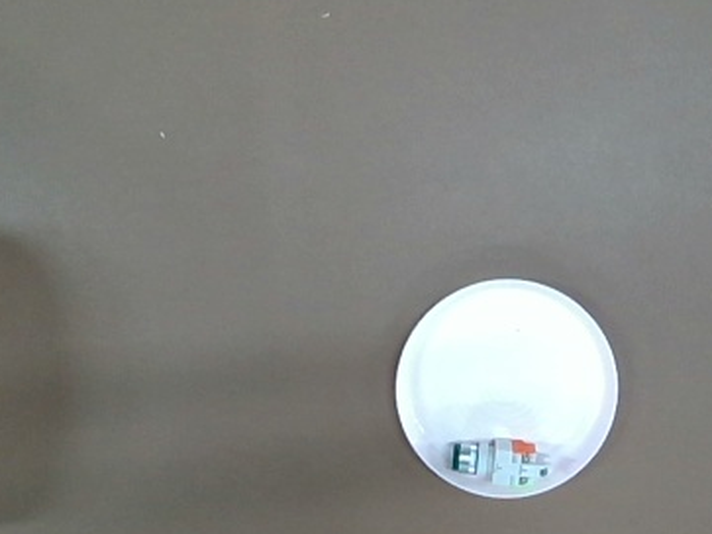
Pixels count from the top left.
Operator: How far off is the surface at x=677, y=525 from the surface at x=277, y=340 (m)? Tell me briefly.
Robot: Straight-line distance, the surface at x=277, y=340 to the surface at x=677, y=525: 0.381 m.
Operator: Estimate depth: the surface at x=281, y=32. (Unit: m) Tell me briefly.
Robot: Along the camera's viewing axis, the surface at x=281, y=32 is 0.647 m out.
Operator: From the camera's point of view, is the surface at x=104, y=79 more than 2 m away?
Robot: no
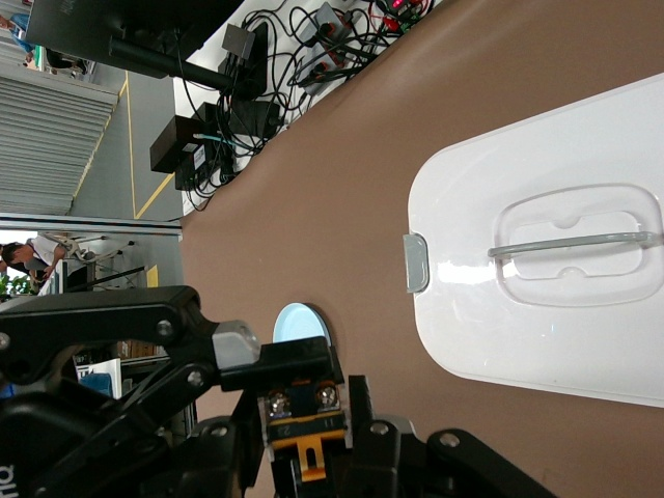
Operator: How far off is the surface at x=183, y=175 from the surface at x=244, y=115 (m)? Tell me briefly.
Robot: Straight-line distance, the surface at x=244, y=115 to the surface at x=183, y=175: 0.350 m.
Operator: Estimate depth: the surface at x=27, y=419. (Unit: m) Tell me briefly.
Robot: Along the camera's viewing axis, the surface at x=27, y=419 is 0.135 m out.
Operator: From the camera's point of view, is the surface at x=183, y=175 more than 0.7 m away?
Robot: yes
